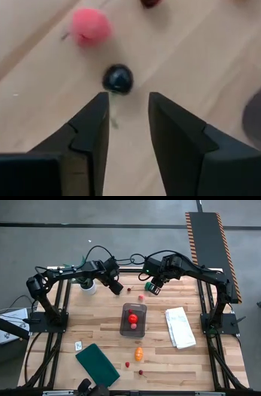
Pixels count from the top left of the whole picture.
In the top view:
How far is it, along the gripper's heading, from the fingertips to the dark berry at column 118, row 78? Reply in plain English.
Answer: The approach depth from the fingertips to the dark berry at column 118, row 78 is about 7.8 centimetres.
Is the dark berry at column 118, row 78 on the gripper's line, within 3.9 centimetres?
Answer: Yes
